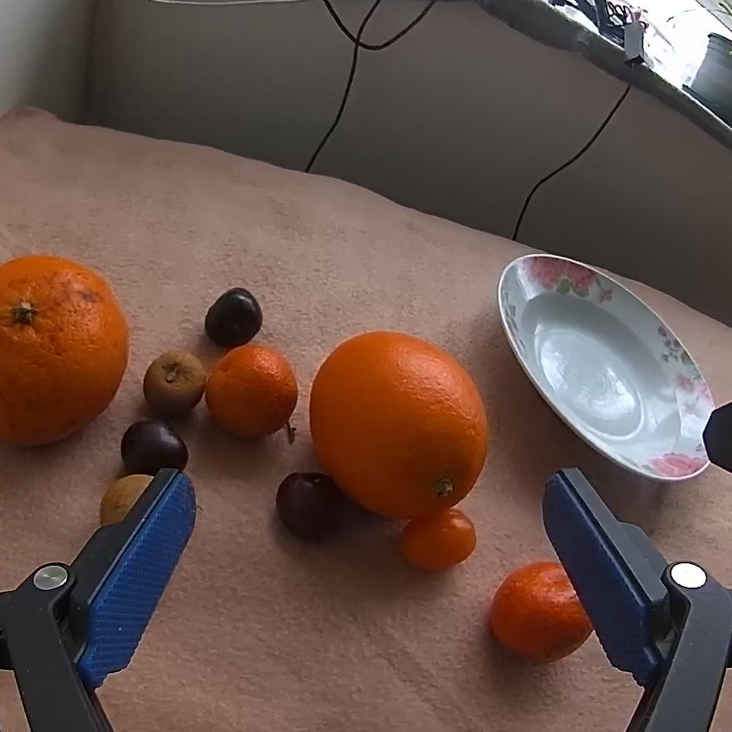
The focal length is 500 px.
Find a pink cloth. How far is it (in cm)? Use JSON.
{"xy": [332, 692], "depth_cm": 13.3}
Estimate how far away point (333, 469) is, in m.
0.170
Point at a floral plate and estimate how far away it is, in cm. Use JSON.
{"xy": [614, 372], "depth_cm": 31.2}
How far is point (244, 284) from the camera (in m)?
0.257
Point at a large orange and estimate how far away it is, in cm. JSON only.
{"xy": [395, 412], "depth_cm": 15.7}
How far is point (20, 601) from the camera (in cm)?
5.7
